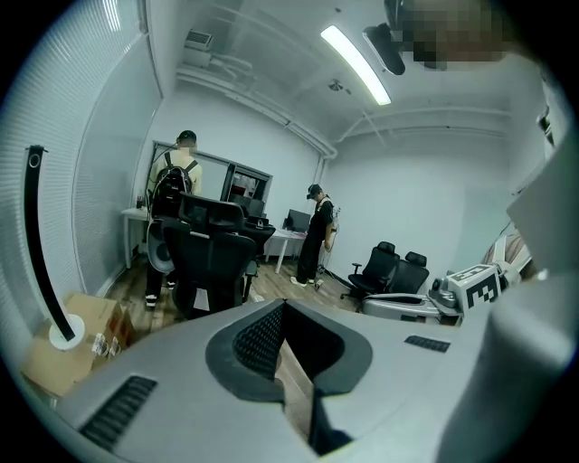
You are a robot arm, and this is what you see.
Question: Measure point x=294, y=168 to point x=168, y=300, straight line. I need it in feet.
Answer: around 10 ft

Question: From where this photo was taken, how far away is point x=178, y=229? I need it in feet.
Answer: around 2 ft

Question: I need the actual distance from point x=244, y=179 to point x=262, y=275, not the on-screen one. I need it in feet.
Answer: around 6 ft

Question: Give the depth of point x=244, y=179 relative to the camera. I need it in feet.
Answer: around 8 ft

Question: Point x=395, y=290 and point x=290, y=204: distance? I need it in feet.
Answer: around 8 ft

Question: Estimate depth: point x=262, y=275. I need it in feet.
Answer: around 7 ft

